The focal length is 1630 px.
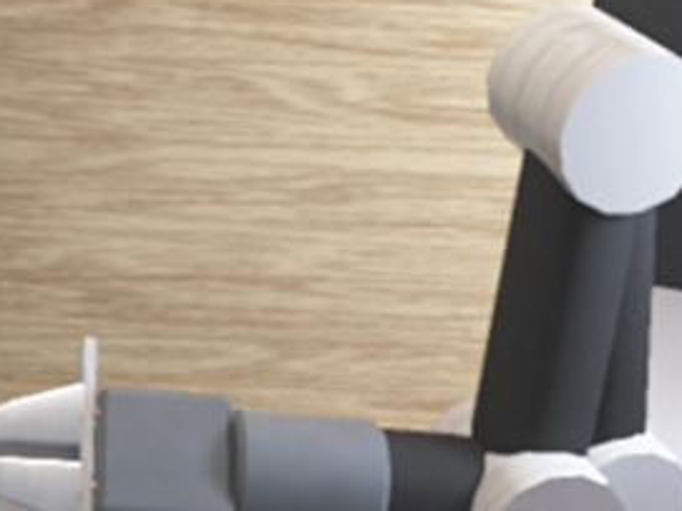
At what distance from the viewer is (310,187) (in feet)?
3.22

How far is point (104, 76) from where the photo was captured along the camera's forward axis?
0.94 m

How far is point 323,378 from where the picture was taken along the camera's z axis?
103.4cm

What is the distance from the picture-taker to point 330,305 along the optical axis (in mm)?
1014

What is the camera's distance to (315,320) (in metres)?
1.02

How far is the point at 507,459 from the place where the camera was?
0.72 meters

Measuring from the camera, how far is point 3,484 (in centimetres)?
67.7

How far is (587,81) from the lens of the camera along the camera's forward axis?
676 millimetres

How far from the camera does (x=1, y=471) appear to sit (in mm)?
680
